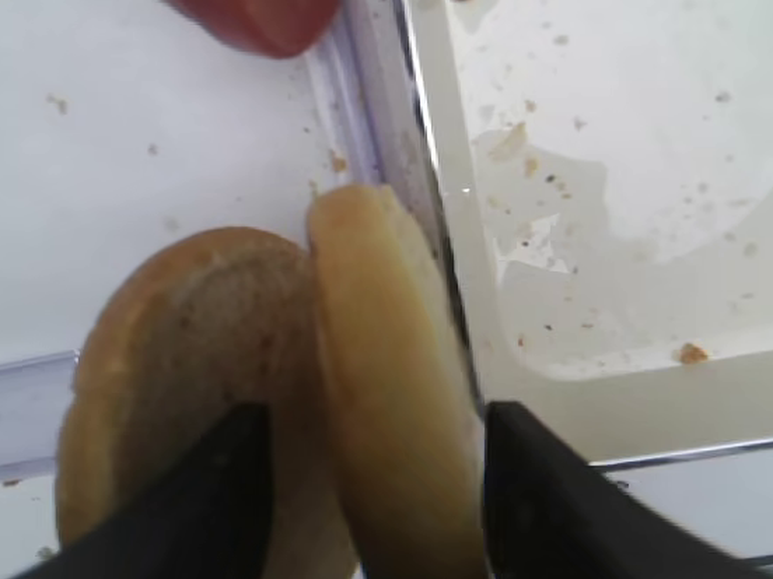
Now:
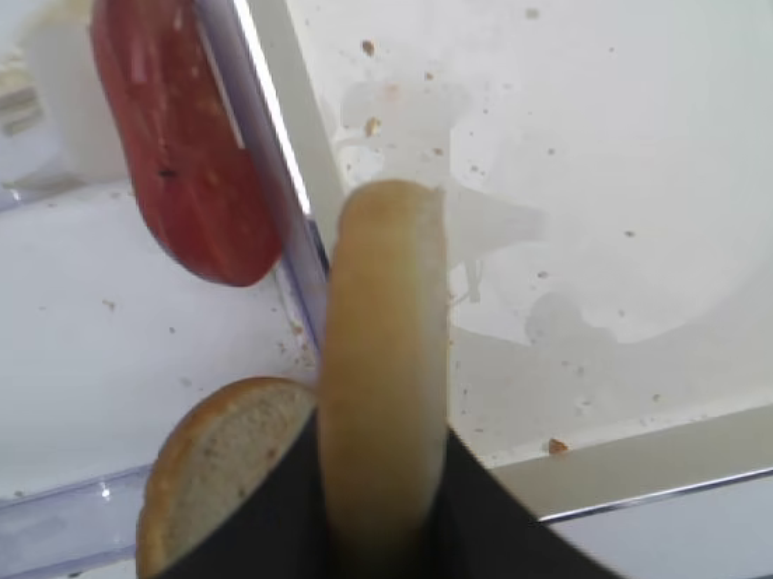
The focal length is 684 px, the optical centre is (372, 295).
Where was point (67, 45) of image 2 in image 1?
out of view
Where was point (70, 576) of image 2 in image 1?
[5, 485]
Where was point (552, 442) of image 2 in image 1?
[688, 348]
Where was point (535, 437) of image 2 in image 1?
[664, 339]
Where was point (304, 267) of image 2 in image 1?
[356, 58]
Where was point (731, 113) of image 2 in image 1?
out of view
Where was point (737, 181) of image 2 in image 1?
out of view
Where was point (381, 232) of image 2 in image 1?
moved
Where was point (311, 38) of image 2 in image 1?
out of view
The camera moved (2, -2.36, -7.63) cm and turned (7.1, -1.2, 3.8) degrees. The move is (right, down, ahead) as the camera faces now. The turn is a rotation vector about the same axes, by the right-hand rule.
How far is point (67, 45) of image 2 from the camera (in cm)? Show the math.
Same point in image 1: out of view, so can't triangulate
Estimated depth ≈ 21.9 cm
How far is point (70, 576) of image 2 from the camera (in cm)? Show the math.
Same point in image 1: (5, 485)
Lens distortion: small
Corrected for the turn = (5, 485) rotated by (-7.1, 1.2, -3.8) degrees = (24, 602)
Shift in x = 24 − 70 = -46 px
Pixels from centre = 24 − 372 = -348 px
Depth = (focal length × move right − pixels from centre × move ahead) ÷ shift = (684 × 2 − (-348) × (-7.63)) ÷ (-46) = (1368 − 2655.24) ÷ (-46) = -1287.24 ÷ (-46) = 28.0 cm
